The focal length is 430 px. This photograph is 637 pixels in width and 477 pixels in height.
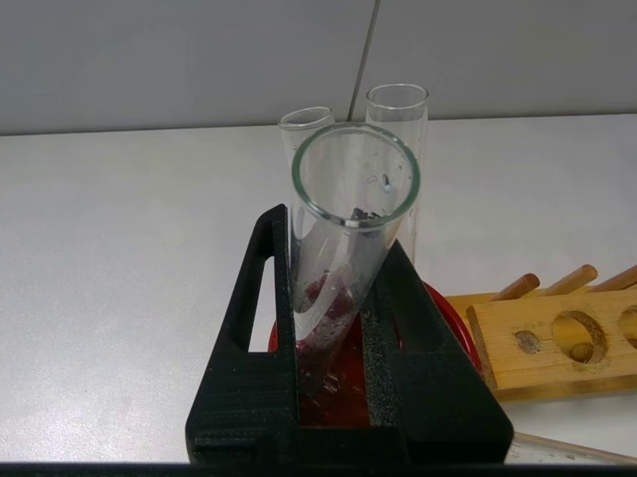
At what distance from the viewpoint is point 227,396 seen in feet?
0.239

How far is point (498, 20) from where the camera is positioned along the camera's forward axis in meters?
0.282

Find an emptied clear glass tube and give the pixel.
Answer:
(340,224)

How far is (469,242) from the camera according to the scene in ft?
0.993

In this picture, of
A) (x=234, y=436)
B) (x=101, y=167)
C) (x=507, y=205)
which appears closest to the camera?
(x=234, y=436)

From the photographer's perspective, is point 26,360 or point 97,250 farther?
point 97,250

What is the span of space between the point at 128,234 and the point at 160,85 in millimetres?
105

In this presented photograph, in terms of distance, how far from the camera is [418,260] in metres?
0.292

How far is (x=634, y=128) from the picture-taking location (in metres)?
0.374

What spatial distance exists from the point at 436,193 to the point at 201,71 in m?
0.187

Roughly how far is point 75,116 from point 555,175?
36.3 cm

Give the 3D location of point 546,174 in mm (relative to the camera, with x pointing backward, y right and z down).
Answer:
(-340, 173, -49)

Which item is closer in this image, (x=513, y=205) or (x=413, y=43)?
(x=413, y=43)

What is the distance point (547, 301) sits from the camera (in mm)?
188

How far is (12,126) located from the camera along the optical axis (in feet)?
0.978

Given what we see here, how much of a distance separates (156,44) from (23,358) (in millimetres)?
205

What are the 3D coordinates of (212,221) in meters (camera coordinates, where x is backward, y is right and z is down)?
(-0.288, -0.073, -0.012)

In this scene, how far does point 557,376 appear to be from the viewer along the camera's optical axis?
175mm
